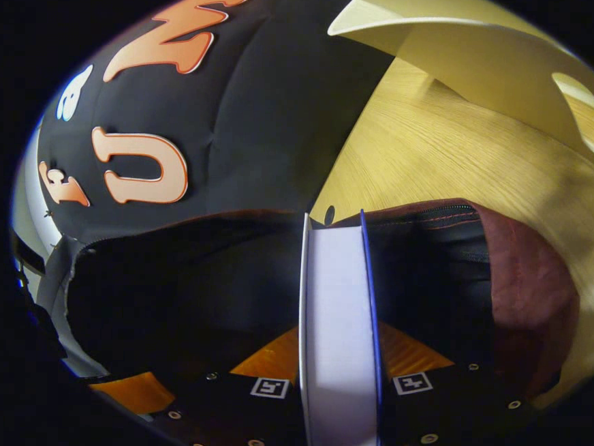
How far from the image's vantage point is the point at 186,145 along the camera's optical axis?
42.7cm

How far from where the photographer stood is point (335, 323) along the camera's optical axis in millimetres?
100

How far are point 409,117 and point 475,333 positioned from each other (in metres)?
0.343

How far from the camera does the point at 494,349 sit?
7.9 cm

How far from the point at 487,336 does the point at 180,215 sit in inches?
28.85

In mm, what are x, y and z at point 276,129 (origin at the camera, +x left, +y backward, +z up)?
(51, -449, 233)

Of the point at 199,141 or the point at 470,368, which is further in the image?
the point at 199,141

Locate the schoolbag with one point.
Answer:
(521, 286)

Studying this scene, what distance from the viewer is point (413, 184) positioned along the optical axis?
0.262m

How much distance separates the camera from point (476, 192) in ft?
0.535

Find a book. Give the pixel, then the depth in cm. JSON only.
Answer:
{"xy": [336, 335], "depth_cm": 9.6}

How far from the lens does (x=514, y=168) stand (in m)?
0.118

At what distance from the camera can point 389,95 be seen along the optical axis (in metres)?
0.347

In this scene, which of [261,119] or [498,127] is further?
[261,119]

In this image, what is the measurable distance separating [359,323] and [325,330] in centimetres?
1.8

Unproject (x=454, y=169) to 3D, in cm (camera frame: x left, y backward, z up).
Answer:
(-17.3, -19.5, 7.2)

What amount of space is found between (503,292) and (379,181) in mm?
286

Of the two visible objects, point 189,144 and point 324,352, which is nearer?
point 324,352

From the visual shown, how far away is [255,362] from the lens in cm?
8.9
